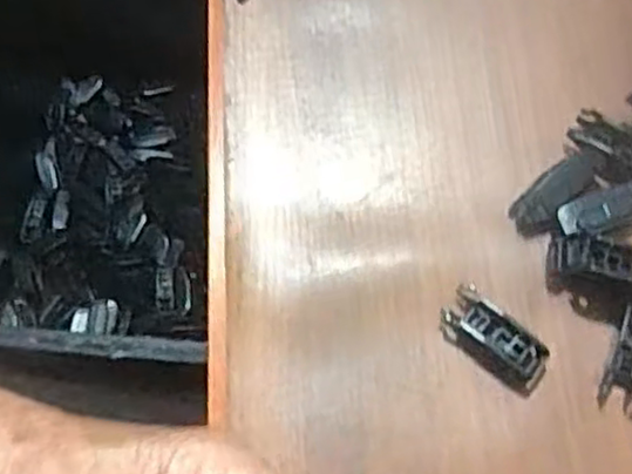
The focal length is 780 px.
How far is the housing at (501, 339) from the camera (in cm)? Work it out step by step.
Edges: (445, 307), (540, 380)
Actual size ≈ 5.3 cm
Apparent size = √((540 − 445)² + (380 − 307)²) = 120 px
Distance = focal length × actual size / apparent size = 780 × 5.3 / 120 = 34.5 cm
